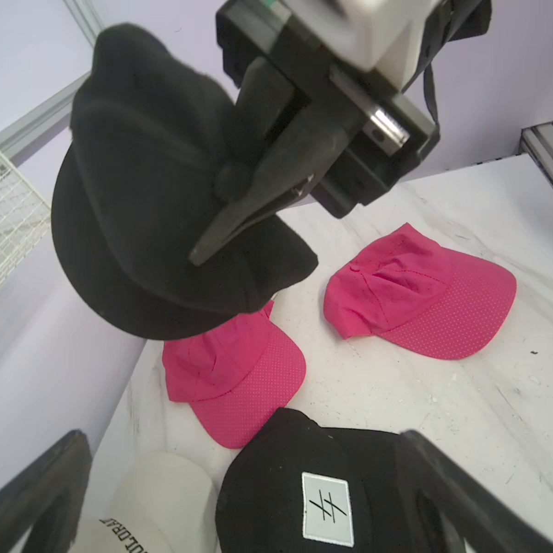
Gripper frame: the white tag at x=325, y=492's up/down offset from the tool axis? No need to be exact. 23 cm down
How far away from the fingertips is the black cap at x=159, y=133? No need to be exact. 11 cm
What's the forward offset of the white tag at x=325, y=492 from the fingertips along the tool axis? No need to be exact. 12 cm
What lateral offset do the fingertips have to make up to be aligned with the white tag at x=325, y=492? No need to be exact. 8 cm to the right
